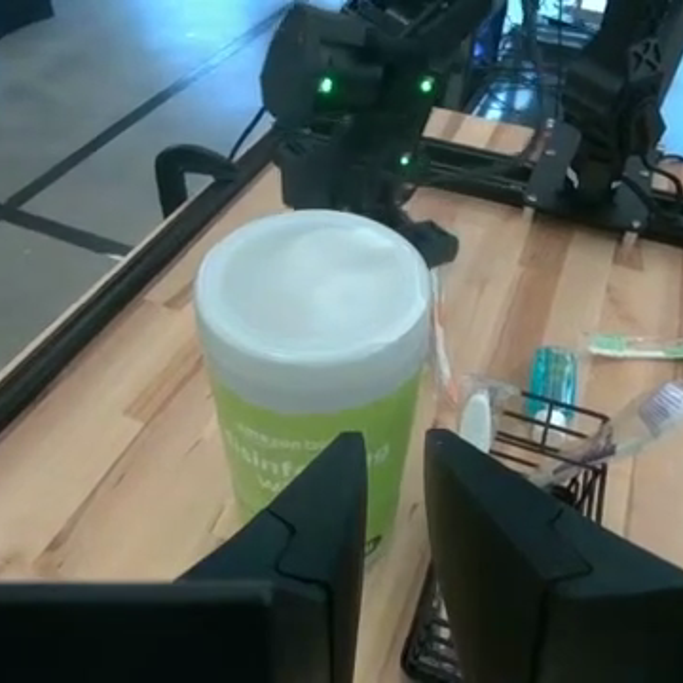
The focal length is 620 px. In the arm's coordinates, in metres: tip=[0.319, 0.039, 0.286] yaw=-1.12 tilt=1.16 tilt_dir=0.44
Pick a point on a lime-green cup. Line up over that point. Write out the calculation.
Lime-green cup: at (310, 380)
Where the gripper would land: below the picture
Error right in the picture ≈ -0.022 m
Error up in the picture ≈ 0.102 m
Picture right, in the arm's axes = (cos(yaw), sin(yaw)) = (cos(-1.12), sin(-1.12)) = (0.436, -0.900)
Picture up, in the arm's axes = (-sin(yaw), cos(yaw)) = (0.900, 0.436)
Move = error right · picture right + error up · picture up = -0.022 · (0.436, -0.900) + 0.102 · (0.900, 0.436) = (0.082, 0.064) m
New position = tip + move = (0.319, 0.039) + (0.082, 0.064) = (0.401, 0.103) m
Length of the move = √(0.082² + 0.064²) = 0.104 m
Lined up before moving (within 0.02 m)? 0.104 ≥ 0.02, so no
